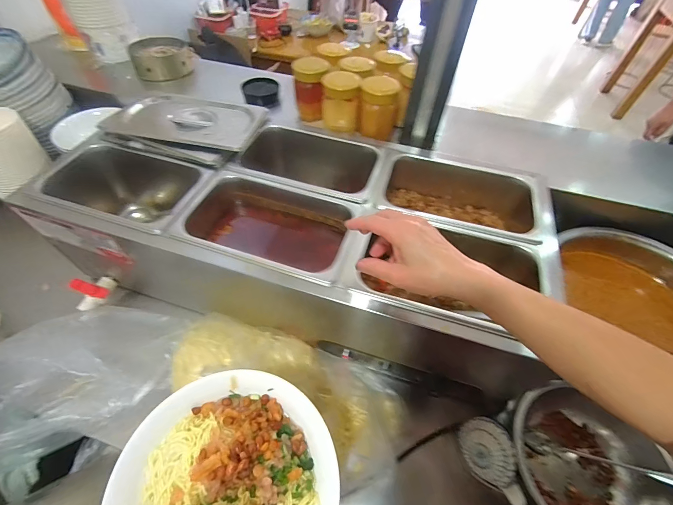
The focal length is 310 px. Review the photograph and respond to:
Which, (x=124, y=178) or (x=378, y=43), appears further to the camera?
(x=378, y=43)

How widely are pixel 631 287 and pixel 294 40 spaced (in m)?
1.619

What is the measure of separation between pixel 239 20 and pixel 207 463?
1702mm

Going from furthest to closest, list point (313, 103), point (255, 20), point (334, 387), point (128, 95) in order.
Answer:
1. point (255, 20)
2. point (128, 95)
3. point (313, 103)
4. point (334, 387)

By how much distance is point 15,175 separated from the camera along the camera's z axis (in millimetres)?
641

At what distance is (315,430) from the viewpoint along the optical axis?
0.318 m

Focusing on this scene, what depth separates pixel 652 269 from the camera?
59.0 cm

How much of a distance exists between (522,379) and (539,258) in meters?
0.207

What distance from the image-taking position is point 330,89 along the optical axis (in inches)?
22.83

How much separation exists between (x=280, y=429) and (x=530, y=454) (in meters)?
0.418

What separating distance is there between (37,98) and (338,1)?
133.7cm

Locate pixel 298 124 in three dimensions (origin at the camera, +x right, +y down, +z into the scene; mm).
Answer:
(-84, -283, 698)

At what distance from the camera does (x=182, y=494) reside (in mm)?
283

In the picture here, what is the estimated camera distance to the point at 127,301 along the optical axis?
664 mm

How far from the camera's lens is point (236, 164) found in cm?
55.2

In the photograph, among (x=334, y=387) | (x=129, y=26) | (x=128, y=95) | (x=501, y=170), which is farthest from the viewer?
(x=128, y=95)

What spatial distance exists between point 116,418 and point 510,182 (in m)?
0.757

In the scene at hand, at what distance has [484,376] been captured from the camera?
53.0 cm

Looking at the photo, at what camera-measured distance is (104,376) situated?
0.452 meters

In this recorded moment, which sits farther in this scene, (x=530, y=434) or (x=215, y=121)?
(x=215, y=121)

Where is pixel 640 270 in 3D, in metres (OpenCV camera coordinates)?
(0.584, 0.034, 0.603)

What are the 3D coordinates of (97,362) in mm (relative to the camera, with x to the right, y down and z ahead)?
(-343, 157, 451)

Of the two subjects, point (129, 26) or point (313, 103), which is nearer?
point (313, 103)
